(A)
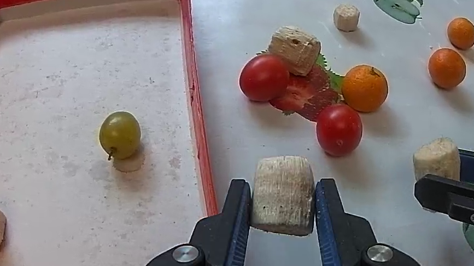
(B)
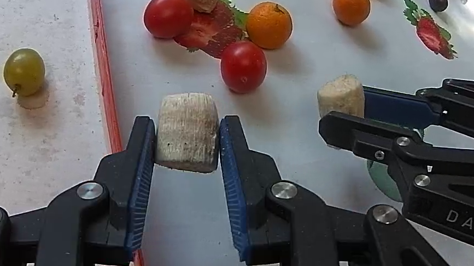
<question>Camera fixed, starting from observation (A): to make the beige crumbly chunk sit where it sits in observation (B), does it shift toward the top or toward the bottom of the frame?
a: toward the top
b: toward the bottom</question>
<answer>a</answer>
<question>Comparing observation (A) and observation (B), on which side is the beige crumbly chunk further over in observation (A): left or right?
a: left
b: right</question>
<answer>b</answer>
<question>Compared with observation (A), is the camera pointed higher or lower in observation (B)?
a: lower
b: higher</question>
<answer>a</answer>
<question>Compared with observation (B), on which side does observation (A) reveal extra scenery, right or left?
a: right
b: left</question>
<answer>b</answer>
